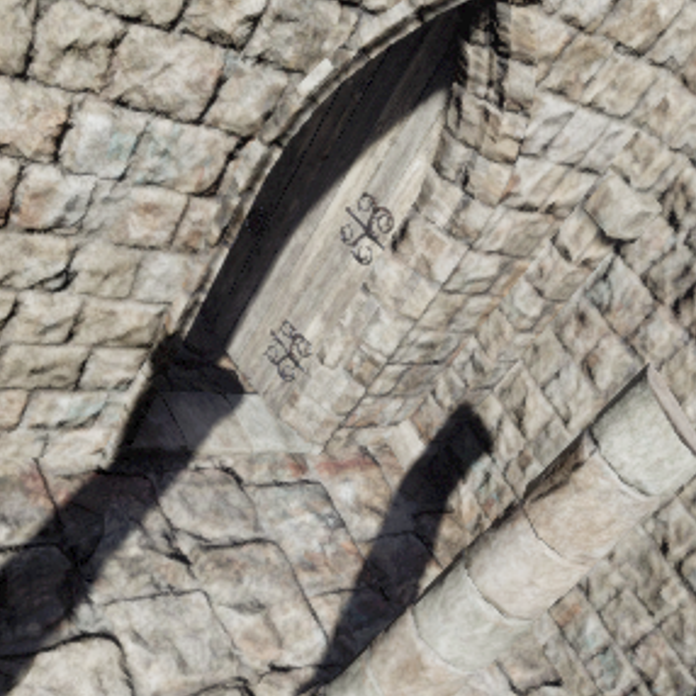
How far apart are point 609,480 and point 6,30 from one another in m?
3.46

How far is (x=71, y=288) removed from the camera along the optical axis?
5.08 meters

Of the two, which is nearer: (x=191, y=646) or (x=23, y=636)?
(x=23, y=636)

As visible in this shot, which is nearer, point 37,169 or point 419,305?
point 37,169

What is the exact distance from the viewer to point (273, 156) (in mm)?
5153

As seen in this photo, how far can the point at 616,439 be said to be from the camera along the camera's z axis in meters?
3.48

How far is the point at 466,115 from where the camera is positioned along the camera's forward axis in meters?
5.98

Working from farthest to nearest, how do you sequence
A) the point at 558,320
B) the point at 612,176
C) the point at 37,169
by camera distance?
1. the point at 558,320
2. the point at 612,176
3. the point at 37,169

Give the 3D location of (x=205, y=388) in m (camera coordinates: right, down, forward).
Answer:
(-1.36, 0.45, 7.52)

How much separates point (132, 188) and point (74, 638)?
283cm

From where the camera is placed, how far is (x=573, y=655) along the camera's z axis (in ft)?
22.0

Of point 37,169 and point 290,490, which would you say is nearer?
point 37,169

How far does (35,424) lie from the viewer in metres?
5.69

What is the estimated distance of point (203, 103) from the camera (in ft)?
15.5

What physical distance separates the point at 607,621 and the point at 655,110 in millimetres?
4120

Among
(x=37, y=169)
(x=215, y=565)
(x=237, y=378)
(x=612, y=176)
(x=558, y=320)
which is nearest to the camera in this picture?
(x=37, y=169)

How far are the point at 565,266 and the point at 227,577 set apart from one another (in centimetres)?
383

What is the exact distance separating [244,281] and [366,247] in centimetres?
150

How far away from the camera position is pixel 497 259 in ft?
22.5

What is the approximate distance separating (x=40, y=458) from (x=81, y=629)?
154 cm

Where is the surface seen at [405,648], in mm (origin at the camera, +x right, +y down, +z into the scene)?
(337, 1769, 4294)

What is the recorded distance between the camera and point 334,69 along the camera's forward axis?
488 cm

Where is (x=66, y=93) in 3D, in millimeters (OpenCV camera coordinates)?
(-1425, -1215, 4328)
